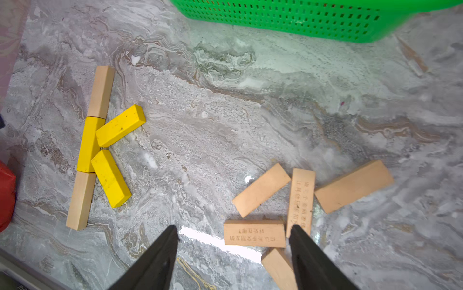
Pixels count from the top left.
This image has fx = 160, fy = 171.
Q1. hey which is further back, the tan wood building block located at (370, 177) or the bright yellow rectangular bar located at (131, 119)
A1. the bright yellow rectangular bar

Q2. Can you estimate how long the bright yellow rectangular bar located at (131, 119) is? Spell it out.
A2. four inches

